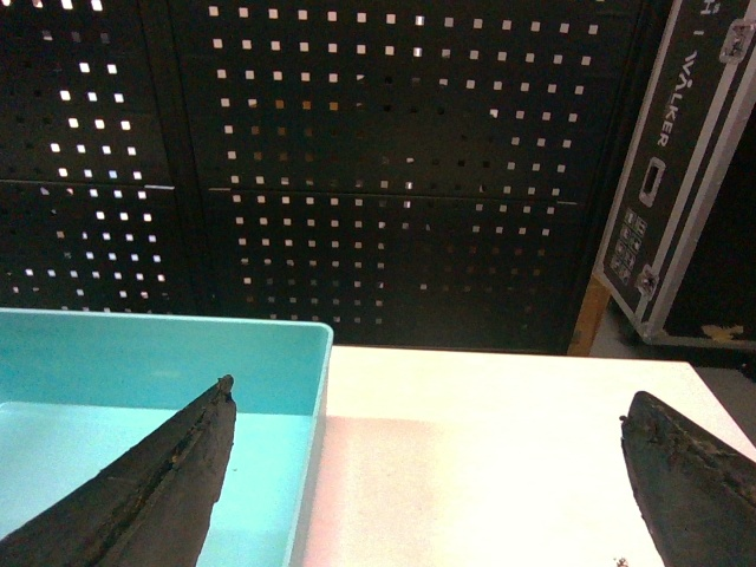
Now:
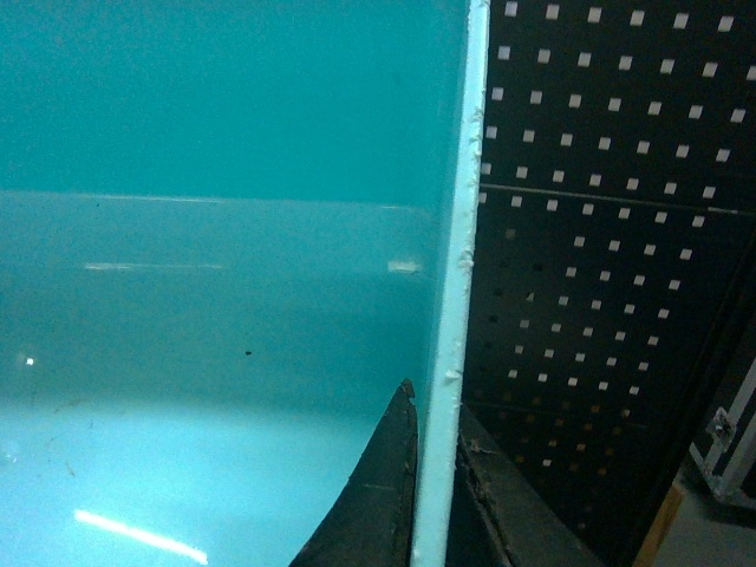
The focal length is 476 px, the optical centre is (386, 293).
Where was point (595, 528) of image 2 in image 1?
[538, 316]
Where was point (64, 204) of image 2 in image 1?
out of view
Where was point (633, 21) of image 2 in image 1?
out of view
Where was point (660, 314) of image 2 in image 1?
[576, 91]
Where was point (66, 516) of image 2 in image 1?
out of view
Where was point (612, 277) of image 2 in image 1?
[533, 56]
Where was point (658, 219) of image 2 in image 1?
out of view
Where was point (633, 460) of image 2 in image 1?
[564, 242]
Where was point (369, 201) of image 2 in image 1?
out of view
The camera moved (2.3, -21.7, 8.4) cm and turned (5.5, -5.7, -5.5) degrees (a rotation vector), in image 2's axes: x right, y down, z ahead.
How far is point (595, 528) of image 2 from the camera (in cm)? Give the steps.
Match in image 1: (538, 316)
Lens distortion: small
With the camera's turn undone = (538, 316) rotated by (-5.5, 5.7, 5.5) degrees = (589, 381)
Shift in y = 381 - 528 = -147 px
Pixels from centre = 381 - 293 = 88 px
Depth = (focal length · move down - pixels from centre · move ahead) / shift = (476 · (-21.7) - 88 · 8.4) / (-147) = (-10329.2 - 739.2) / (-147) = -11068.4 / (-147) = 75.3 cm
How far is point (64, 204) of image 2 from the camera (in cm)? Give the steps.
Match in image 1: out of view, so can't triangulate
Depth ≈ 19.9 cm
